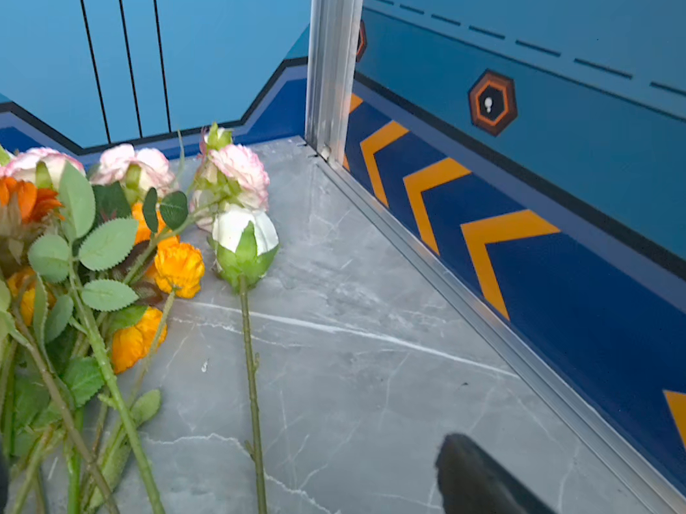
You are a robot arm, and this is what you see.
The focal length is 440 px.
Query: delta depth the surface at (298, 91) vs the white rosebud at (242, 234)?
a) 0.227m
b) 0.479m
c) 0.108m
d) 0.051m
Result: a)
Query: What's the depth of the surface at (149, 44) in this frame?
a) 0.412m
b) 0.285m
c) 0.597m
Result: a)
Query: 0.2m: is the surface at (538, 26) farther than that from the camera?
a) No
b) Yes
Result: b)
